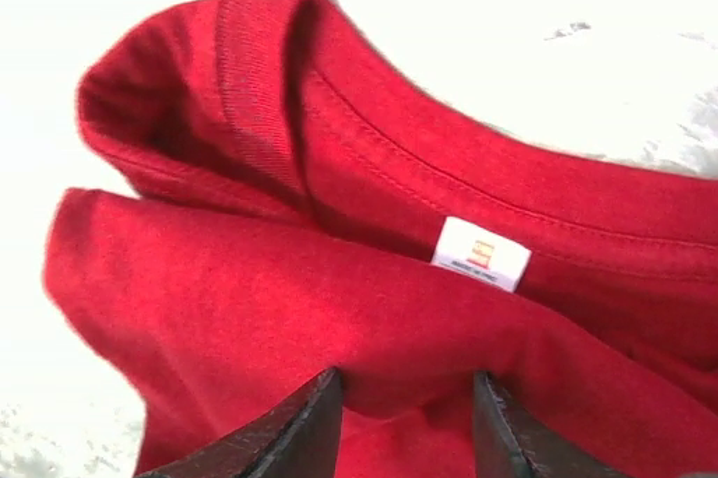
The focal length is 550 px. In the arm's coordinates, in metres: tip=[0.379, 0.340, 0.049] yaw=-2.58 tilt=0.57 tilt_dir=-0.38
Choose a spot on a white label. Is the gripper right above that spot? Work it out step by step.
White label: at (471, 250)
Spot straight below the gripper: (404, 382)
Gap right in the image ≈ 0.011 m
Gap up in the image ≈ 0.030 m
Image right, in the arm's axes = (cos(yaw), sin(yaw)) = (cos(-2.58), sin(-2.58)) = (-0.846, -0.533)
Image up, in the arm's axes = (-sin(yaw), cos(yaw)) = (0.533, -0.846)
Move = gap right · image right + gap up · image up = 0.011 · (-0.846, -0.533) + 0.030 · (0.533, -0.846) = (0.007, -0.031) m
New position = tip + move = (0.379, 0.340) + (0.007, -0.031) = (0.386, 0.309) m
Length of the move = √(0.007² + (-0.031)²) = 0.032 m
Lined up (within 0.02 m)? 0.032 ≥ 0.02, so no
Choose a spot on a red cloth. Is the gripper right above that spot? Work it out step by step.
Red cloth: at (679, 327)
Spot straight below the gripper: (404, 382)
Gap right in the image ≈ 0.067 m
Gap up in the image ≈ 0.017 m
Image right, in the arm's axes = (cos(yaw), sin(yaw)) = (cos(-2.58), sin(-2.58)) = (-0.846, -0.533)
Image up, in the arm's axes = (-sin(yaw), cos(yaw)) = (0.533, -0.846)
Move = gap right · image right + gap up · image up = 0.067 · (-0.846, -0.533) + 0.017 · (0.533, -0.846) = (-0.048, -0.050) m
New position = tip + move = (0.379, 0.340) + (-0.048, -0.050) = (0.331, 0.290) m
Length of the move = √((-0.048)² + (-0.050)²) = 0.069 m
Lined up (within 0.02 m)? 0.069 ≥ 0.02, so no
